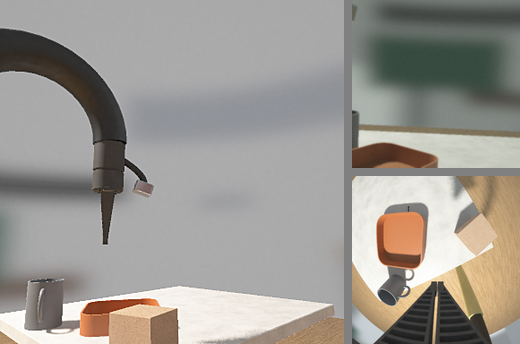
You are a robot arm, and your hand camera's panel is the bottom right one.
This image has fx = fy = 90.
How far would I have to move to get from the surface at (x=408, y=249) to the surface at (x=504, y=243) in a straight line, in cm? 146.8
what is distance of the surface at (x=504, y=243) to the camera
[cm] 110.9
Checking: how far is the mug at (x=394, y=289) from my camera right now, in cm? 26.8
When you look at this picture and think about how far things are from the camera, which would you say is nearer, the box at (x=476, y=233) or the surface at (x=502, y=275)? box at (x=476, y=233)
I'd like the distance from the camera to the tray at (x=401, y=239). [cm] 28.6
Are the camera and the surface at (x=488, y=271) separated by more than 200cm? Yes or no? No.
